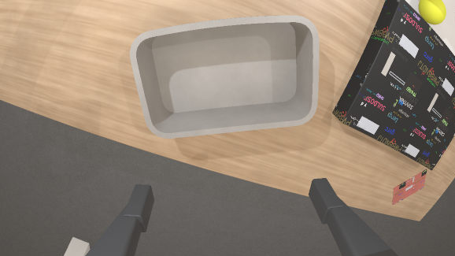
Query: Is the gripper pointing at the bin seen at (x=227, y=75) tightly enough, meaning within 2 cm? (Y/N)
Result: N.
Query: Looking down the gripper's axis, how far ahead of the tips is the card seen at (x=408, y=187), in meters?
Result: 0.137 m.
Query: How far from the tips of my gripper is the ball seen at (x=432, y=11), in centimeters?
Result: 30.5 cm.
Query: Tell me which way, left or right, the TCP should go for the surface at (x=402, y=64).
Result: Right.
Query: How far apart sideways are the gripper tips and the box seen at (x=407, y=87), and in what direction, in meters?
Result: Right 0.225 m.
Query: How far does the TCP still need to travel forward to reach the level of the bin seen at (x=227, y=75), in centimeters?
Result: 14.0 cm.
